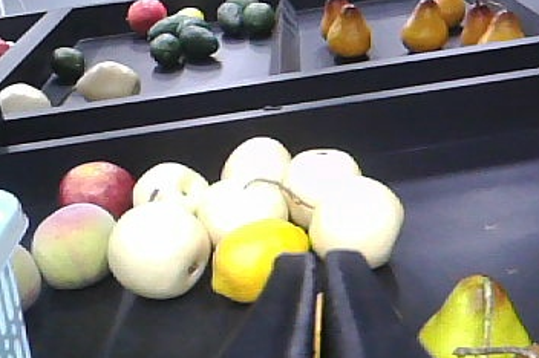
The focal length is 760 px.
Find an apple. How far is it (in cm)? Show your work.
Pixel: (69, 240)
Edge pixels: (72, 204), (72, 288)
Size in the image = 288 − 204 = 84 px
True size ≈ 7.7 cm
Distance = focal length × true size ÷ size in the image = 760 × 7.7 ÷ 84 = 69.7 cm
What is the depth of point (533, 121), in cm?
90.3
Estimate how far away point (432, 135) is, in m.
0.897
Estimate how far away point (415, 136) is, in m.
0.896
